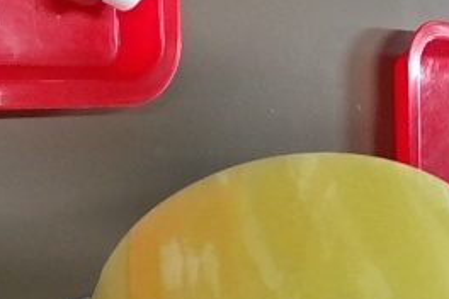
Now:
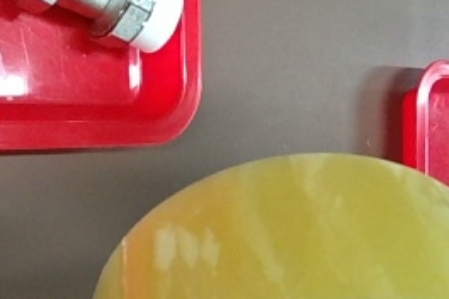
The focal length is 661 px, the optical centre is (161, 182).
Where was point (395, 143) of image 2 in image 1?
[387, 108]
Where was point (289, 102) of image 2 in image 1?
[276, 65]
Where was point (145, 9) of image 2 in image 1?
out of view
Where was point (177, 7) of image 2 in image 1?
out of view
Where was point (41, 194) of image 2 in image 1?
[16, 159]
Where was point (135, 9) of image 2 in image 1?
out of view
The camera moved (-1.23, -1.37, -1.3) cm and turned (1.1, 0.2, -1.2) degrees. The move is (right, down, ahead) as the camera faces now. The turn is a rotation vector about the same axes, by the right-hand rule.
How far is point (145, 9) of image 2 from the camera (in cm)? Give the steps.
Match in image 1: out of view, so can't triangulate
Depth ≈ 34.7 cm
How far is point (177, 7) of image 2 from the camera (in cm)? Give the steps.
Match in image 1: out of view, so can't triangulate
Depth ≈ 36.1 cm
